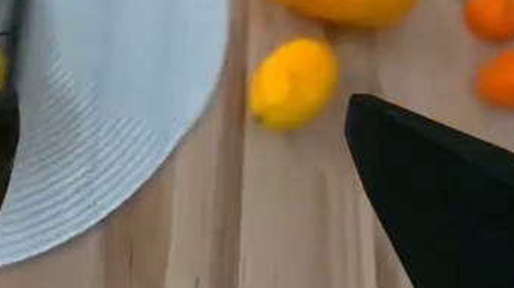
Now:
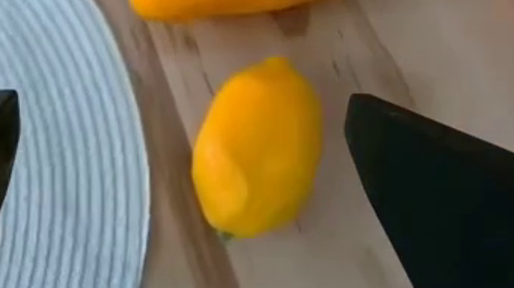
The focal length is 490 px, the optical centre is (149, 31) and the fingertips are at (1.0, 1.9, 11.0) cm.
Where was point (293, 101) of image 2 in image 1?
[328, 66]
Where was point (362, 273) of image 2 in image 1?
[314, 187]
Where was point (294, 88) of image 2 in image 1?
[331, 61]
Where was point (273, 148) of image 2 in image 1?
[309, 82]
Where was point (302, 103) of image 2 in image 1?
[333, 66]
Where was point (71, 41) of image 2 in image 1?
out of view
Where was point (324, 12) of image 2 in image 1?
[353, 38]
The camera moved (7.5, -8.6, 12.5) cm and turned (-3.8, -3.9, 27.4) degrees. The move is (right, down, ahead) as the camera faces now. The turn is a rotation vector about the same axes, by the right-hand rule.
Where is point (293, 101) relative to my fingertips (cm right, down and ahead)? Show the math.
In image 1: (328, 66)
Lens distortion: small
Corrected for the turn = (328, 66) rotated by (3.8, 3.9, -27.4) degrees = (354, -62)
Parallax in y = -62 − 101 = -163 px
Pixels from centre = -62 − 31 = -93 px
Depth = (focal length × move down − pixels from centre × move ahead) ÷ parallax = (490 × (-8.6) − (-93) × 12.5) ÷ (-163) = (-4214 − (-1162.5)) ÷ (-163) = -3051.5 ÷ (-163) = 18.7 cm
Right of the camera = (x − centre x) × depth ÷ focal length = (293 − 149) × 18.7 ÷ 490 = 5.5 cm
Down from the camera = (y − centre y) × depth ÷ focal length = (101 − 31) × 18.7 ÷ 490 = 2.7 cm
From the fingertips = (right, down, depth) − fingertips = (5.5, 2.7, 18.7) − (1.0, 1.9, 11.0) = (4.5, 0.8, 7.7) cm
Would the fingertips close on that exact spot? no
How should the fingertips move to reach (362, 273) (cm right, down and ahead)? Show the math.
In image 1: (314, 187)
Lens distortion: small
Corrected for the turn = (314, 187) rotated by (3.8, 3.9, -27.4) degrees = (396, 55)
Parallax in y = 55 − 273 = -218 px
Pixels from centre = 55 − 31 = 24 px
Depth = (focal length × move down − pixels from centre × move ahead) ÷ parallax = (490 × (-8.6) − 24 × 12.5) ÷ (-218) = (-4214 − 300) ÷ (-218) = -4514 ÷ (-218) = 20.7 cm
Right of the camera ≈ 9.1 cm
Down from the camera ≈ 10.4 cm
From the fingertips = (right, down, depth) − fingertips = (9.1, 10.4, 20.7) − (1.0, 1.9, 11.0) = (8.1, 8.5, 9.7) cm
Would the fingertips close on that exact spot? no
